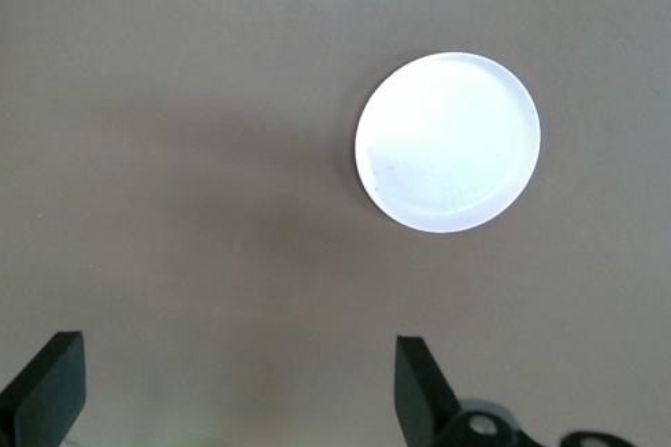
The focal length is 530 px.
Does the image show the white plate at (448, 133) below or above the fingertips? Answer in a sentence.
The white plate at (448, 133) appears above the fingertips in the image.
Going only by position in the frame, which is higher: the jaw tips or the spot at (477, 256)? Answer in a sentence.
In the frame, the spot at (477, 256) appears higher than the jaw tips.
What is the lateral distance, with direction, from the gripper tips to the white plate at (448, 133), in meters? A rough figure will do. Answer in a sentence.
The left-right offset of the white plate at (448, 133) with respect to the end effector is 0.19 m right.
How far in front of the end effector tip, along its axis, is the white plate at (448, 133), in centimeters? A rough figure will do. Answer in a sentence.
Looking down the gripper's axis, the fingertips are behind the white plate at (448, 133) by 39 cm.
